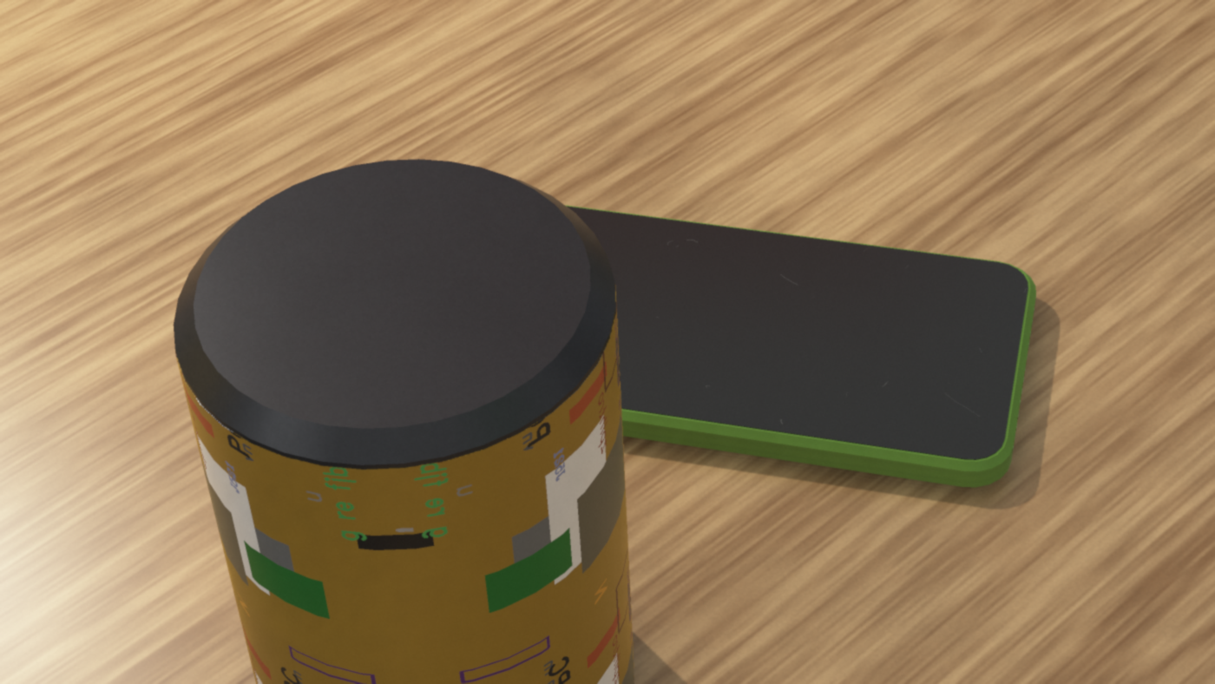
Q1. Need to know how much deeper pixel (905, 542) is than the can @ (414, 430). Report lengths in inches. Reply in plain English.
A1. The distance from the camera to pixel (905, 542) minus the distance to the can @ (414, 430) comes out to 4.8 in.

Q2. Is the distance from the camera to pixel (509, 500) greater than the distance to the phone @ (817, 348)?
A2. Nope

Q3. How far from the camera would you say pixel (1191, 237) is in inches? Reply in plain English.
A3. From the viewpoint of this photo, pixel (1191, 237) is 20.8 in away.

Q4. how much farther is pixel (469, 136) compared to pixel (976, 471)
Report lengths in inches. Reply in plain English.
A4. The distance from the camera to pixel (469, 136) minus the distance to pixel (976, 471) comes out to 3.9 in.

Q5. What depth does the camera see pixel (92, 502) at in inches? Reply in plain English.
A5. Seen from the camera, pixel (92, 502) lies at a depth of 18.9 in.

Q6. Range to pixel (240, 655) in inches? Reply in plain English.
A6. In camera coordinates, pixel (240, 655) has a depth of 17.6 in.

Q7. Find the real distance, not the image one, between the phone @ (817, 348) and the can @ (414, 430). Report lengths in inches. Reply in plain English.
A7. The estimated distance from the can @ (414, 430) to the phone @ (817, 348) is 6.8 in.

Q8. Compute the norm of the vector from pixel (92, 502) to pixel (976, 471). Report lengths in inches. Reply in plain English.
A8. The distance from pixel (92, 502) to pixel (976, 471) is 7.6 in.

